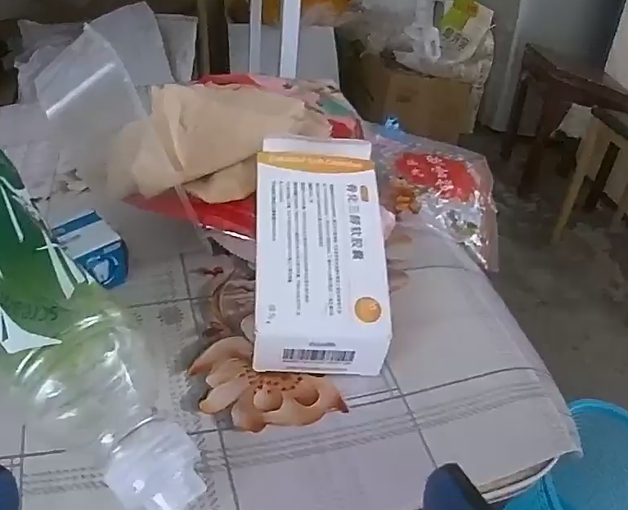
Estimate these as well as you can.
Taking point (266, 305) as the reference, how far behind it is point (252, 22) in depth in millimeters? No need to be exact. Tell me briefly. I'd say 1004mm.
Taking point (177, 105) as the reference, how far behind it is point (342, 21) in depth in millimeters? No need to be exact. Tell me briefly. I'd say 1301mm.
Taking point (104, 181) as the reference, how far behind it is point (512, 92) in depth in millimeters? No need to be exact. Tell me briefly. I'd say 1341mm.
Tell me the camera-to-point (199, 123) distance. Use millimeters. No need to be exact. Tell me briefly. Roughly 305mm from the viewpoint.
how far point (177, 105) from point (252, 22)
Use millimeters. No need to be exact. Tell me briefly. Looks like 1089mm.
